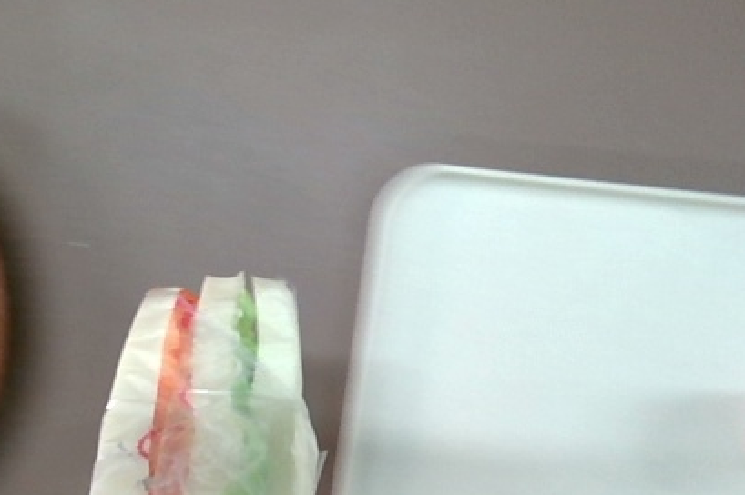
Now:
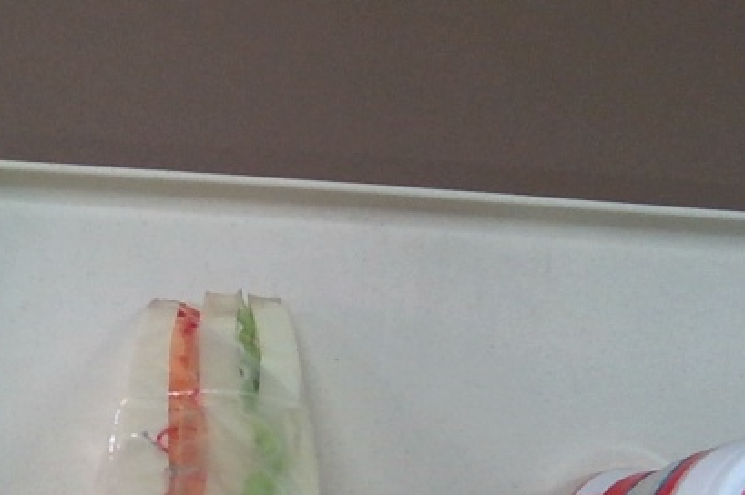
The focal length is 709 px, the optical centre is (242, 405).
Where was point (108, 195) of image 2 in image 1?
[512, 188]
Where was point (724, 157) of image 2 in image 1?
out of view
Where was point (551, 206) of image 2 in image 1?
out of view
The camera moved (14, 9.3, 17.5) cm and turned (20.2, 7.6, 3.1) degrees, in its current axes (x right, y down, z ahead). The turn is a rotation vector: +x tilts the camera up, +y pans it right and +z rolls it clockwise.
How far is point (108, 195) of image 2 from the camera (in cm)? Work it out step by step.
Match in image 1: (512, 188)
Lens distortion: small
Without the rotation = (512, 188) rotated by (-20.2, -7.6, -3.1) degrees = (394, 437)
Shift in x = 394 − 108 = 286 px
Pixels from centre = 394 − 242 = 152 px
Depth = (focal length × move right − pixels from centre × move ahead) / shift = (709 × 14 − 152 × 17.5) / 286 = (9926 − 2660) / 286 = 7266 / 286 = 25.4 cm
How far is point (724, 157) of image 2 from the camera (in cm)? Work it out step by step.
Match in image 1: out of view, so can't triangulate
Depth by eye ≈ 26.6 cm
